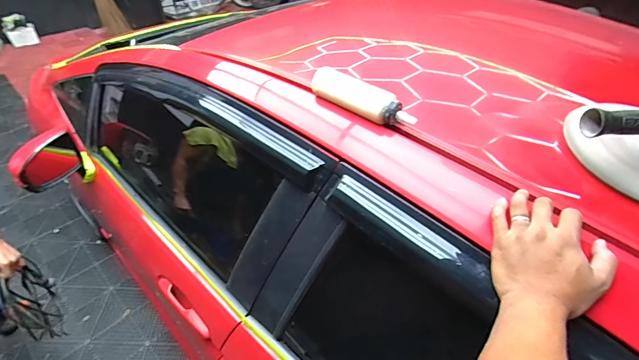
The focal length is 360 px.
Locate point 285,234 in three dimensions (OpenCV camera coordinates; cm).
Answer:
(-6.5, 10.5, 68.4)

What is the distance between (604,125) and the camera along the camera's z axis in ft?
1.478

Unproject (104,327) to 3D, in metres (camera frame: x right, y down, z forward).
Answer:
(-1.073, 0.738, 1.779)

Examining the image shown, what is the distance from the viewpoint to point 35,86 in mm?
1842

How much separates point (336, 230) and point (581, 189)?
39.9 cm

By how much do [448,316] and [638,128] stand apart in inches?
13.65

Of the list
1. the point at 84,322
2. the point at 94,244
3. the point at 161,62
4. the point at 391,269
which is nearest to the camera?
the point at 391,269

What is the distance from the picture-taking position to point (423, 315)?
0.547 meters

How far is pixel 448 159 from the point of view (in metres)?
0.555

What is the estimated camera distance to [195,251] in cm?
97.5

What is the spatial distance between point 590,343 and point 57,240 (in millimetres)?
2513

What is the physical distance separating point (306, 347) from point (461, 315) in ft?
1.828

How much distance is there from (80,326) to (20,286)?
575 millimetres

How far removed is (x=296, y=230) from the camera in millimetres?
665

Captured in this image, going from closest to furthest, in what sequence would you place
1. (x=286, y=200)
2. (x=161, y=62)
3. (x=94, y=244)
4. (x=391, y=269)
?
(x=391, y=269)
(x=286, y=200)
(x=161, y=62)
(x=94, y=244)

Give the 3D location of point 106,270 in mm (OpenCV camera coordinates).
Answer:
(-1217, 519, 2035)

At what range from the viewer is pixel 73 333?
1762 millimetres

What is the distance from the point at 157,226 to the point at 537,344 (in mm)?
970

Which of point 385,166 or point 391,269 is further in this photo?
point 385,166

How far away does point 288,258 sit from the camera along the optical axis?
0.689 meters

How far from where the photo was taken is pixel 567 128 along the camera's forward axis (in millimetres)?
593

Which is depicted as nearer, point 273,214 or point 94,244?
point 273,214

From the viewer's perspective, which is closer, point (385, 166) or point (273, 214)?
point (273, 214)
